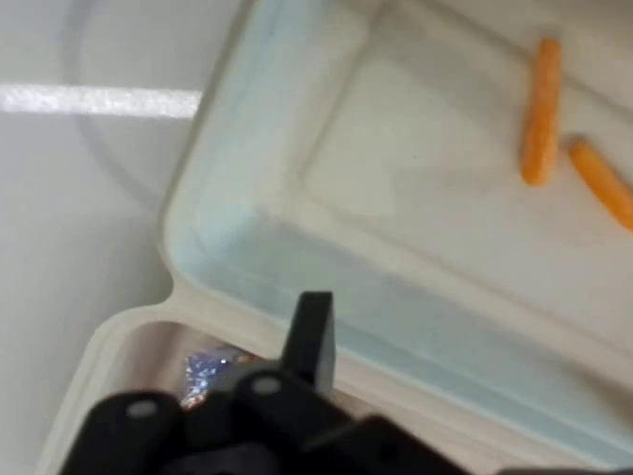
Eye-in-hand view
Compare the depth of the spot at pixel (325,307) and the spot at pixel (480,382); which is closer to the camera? the spot at pixel (325,307)
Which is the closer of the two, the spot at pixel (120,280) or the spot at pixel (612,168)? the spot at pixel (612,168)
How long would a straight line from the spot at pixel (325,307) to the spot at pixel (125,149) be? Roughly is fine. ~0.13 meters
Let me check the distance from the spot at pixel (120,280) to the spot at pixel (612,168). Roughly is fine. ~0.19 meters
